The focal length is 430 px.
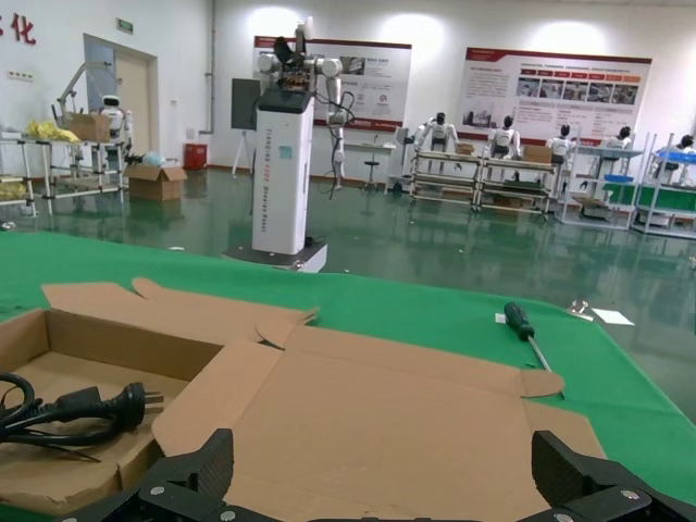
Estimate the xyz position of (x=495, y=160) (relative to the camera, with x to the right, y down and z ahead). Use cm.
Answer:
(209.5, -149.3, 614.4)

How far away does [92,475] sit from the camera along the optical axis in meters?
0.324

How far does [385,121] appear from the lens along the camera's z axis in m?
6.629

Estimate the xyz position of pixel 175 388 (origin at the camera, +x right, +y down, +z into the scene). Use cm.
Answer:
(-18.3, 13.1, 44.3)

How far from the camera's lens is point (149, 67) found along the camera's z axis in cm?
609.6

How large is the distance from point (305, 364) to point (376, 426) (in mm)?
96

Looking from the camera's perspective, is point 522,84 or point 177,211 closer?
point 177,211

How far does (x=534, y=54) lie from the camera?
610.3 cm

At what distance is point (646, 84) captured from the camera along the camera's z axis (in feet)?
19.640

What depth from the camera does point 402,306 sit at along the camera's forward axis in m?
0.708

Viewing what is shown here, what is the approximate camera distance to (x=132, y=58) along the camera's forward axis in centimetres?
577.6

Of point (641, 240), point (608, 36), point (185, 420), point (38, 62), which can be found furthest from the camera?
point (608, 36)

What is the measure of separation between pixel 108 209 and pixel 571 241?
202.03 inches

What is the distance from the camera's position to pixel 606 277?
3771 mm

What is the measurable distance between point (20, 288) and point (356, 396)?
0.577 meters

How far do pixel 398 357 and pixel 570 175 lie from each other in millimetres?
6603

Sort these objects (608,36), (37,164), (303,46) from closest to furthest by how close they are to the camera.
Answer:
(303,46), (37,164), (608,36)

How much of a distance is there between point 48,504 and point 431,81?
22.738 feet

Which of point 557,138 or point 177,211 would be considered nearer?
point 177,211

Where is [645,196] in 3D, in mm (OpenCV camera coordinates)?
(4017, -917, 5740)

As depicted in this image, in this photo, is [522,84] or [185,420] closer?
[185,420]

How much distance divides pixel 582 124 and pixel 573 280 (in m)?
3.743

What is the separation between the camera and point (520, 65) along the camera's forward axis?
6169 mm
